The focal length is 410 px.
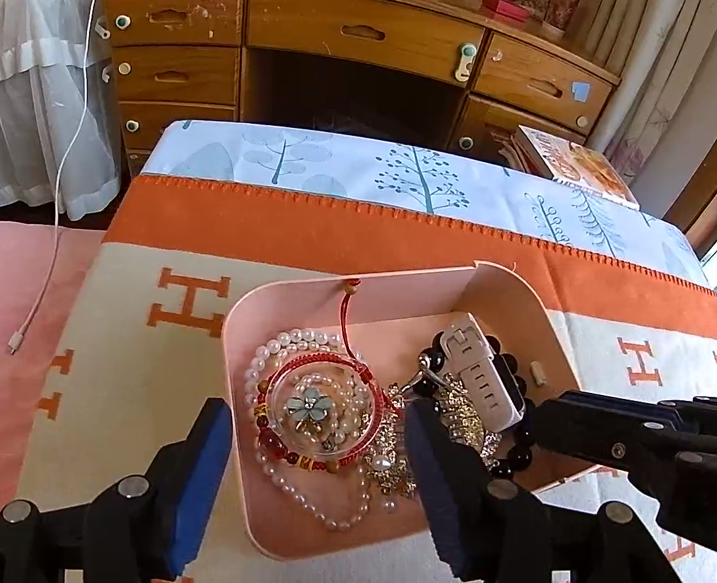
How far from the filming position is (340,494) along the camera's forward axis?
18.4 cm

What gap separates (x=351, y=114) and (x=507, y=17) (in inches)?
22.65

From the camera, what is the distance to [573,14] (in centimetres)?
79.7

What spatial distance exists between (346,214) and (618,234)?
0.31m

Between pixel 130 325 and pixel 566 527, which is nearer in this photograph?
pixel 566 527

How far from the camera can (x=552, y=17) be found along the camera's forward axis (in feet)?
2.67

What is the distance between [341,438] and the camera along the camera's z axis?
7.40 inches

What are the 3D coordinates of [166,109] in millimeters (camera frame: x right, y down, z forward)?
(-461, -457, 865)

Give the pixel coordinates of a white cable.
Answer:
(47, 287)

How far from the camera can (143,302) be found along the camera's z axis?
22.6 centimetres

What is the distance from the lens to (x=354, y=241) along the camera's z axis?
11.47 inches

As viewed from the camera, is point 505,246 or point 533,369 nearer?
point 533,369

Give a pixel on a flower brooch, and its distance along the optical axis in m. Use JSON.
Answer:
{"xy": [308, 411], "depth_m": 0.193}

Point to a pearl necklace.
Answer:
(287, 344)

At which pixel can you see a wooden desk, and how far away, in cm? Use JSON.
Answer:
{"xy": [349, 26], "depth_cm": 71.9}

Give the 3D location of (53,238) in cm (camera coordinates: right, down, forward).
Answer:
(-36.3, -6.8, 39.4)

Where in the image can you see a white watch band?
[483, 374]

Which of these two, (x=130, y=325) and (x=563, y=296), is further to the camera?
(x=563, y=296)

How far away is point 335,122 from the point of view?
1.16 meters

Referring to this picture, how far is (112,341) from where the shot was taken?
0.21 m

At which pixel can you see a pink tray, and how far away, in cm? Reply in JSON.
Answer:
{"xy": [509, 290], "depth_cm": 24.0}

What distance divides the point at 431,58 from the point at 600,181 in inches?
16.62

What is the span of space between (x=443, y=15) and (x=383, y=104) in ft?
1.58
